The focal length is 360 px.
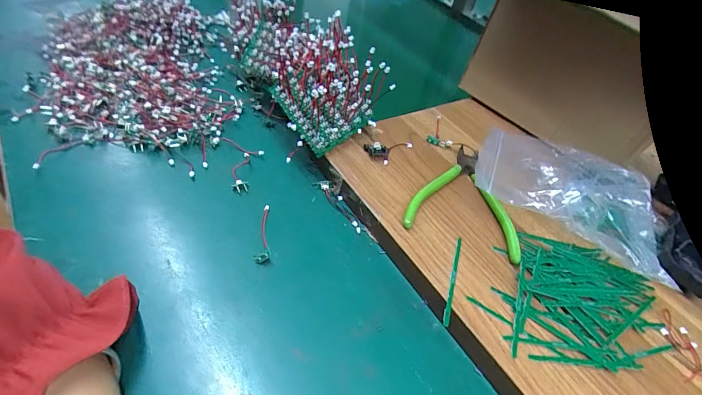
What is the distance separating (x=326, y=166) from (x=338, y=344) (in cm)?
17.7

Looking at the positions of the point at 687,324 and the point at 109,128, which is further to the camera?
the point at 109,128

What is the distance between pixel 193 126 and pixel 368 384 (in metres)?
0.32

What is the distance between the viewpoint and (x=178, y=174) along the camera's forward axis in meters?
0.37

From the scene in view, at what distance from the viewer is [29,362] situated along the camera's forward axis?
0.18 meters

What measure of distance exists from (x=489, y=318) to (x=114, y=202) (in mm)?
347

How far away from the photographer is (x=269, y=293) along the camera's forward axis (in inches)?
11.56

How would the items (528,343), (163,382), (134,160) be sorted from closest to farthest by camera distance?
(163,382) → (528,343) → (134,160)

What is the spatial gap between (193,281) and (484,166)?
0.29m

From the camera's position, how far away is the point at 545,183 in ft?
1.12

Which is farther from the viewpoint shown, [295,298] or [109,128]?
[109,128]

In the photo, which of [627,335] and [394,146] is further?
[394,146]

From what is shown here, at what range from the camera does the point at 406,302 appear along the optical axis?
0.993 ft

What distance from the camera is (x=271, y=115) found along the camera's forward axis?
0.45 metres

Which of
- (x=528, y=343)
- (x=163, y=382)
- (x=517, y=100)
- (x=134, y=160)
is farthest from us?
(x=517, y=100)

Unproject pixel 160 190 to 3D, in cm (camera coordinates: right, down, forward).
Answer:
(-19.0, -0.7, 35.9)

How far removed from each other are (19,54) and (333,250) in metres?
0.47

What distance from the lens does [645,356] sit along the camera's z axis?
27.4 cm

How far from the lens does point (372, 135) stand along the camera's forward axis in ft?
1.33

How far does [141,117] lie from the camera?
1.267ft

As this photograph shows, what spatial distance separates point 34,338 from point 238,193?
0.20 meters

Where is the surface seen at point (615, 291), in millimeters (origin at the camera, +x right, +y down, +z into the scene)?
(225, 80, 306)

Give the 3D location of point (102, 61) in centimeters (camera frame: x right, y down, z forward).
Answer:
(-30.2, -16.5, 43.6)
